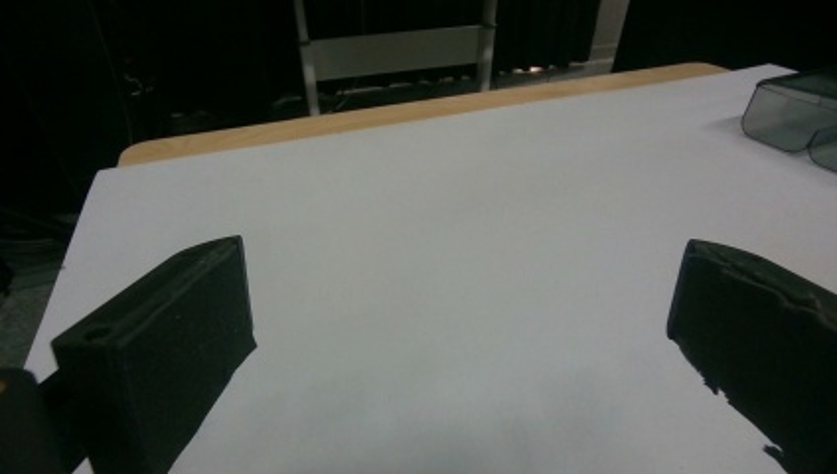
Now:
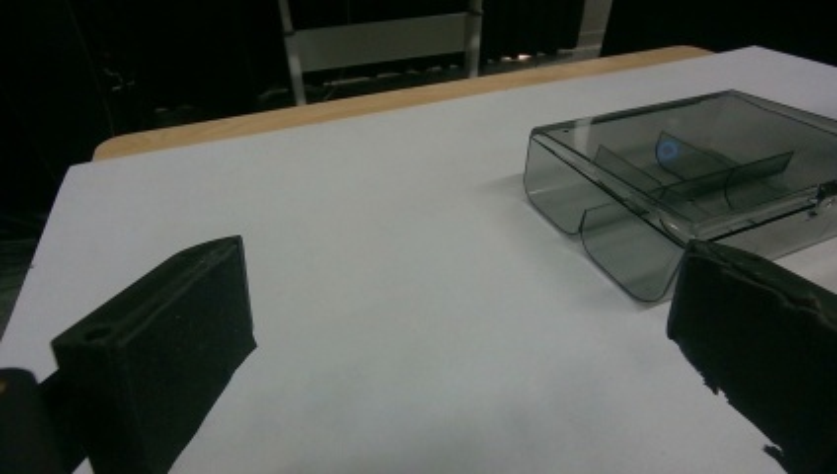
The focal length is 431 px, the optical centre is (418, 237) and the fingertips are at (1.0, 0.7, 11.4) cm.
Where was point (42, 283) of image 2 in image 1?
[72, 284]
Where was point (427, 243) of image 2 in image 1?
[443, 254]
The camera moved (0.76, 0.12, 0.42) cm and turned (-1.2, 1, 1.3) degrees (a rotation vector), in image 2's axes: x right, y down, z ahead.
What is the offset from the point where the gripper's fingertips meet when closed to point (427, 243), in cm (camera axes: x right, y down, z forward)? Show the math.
In image 1: (443, 254)
Lens distortion: small
Without the rotation = (443, 254) rotated by (1.2, -1, -1.3) degrees = (436, 244)
Parallax in x = 436 − 427 = 9 px, too small to triangulate
Estimated depth ≈ 25.9 cm
Right of the camera = (x − centre x) × depth ÷ focal length = (427 − 418) × 25.9 ÷ 431 = 0.5 cm
Down from the camera = (y − centre y) × depth ÷ focal length = (243 − 237) × 25.9 ÷ 431 = 0.4 cm
Offset = (right, down, depth) − fingertips = (0.5, 0.4, 25.9) − (1.0, 0.7, 11.4) = (-0.5, -0.3, 14.5) cm
Would closing now pinch that exact spot? no
